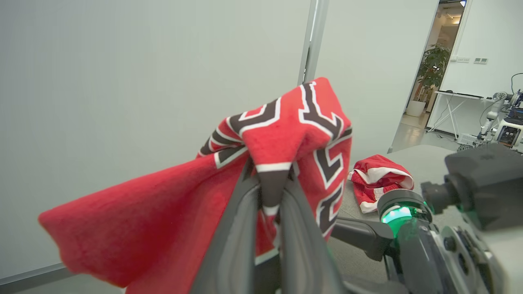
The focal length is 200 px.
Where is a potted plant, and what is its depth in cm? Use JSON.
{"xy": [431, 72], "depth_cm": 363.6}
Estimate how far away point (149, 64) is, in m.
0.472
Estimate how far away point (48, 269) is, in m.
0.492
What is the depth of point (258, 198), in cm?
7.4
